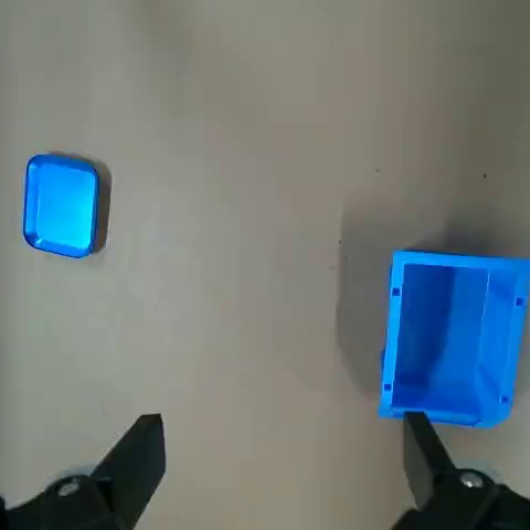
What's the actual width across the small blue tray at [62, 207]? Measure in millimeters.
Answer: 86 mm.
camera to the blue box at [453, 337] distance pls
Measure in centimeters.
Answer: 44.3 cm.
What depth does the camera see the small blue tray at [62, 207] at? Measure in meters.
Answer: 0.481 m.
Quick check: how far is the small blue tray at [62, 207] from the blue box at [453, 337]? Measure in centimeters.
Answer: 45.3 cm.
